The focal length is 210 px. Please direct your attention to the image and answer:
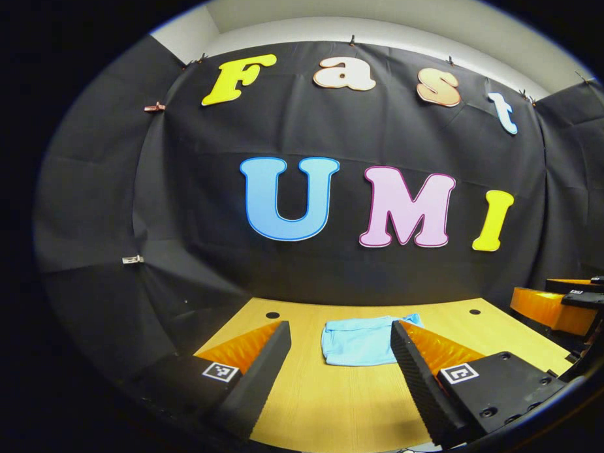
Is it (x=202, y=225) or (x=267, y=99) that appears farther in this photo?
(x=202, y=225)

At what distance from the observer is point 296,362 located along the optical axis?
18.03 inches

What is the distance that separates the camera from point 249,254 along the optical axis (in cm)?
78.8

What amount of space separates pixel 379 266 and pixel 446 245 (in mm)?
278

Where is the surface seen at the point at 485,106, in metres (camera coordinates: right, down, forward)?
(0.715, -0.597, 0.465)

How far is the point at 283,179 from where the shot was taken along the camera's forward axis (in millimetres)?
689

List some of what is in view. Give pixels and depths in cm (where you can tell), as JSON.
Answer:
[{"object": "shirt", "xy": [358, 340], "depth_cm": 54.7}, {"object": "table", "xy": [344, 407]}]

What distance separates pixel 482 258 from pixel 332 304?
0.69 metres

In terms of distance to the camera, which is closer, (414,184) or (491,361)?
(491,361)

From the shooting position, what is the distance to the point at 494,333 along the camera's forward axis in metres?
0.40

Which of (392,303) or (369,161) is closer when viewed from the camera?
(369,161)

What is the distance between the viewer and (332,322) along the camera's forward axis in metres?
0.68

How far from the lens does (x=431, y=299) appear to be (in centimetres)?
71.5

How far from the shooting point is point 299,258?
2.501ft

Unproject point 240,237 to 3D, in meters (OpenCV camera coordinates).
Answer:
(-0.235, 0.047, 0.769)

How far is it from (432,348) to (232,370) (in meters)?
0.11

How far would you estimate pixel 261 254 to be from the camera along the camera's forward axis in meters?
0.78

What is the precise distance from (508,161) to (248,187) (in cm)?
104.3
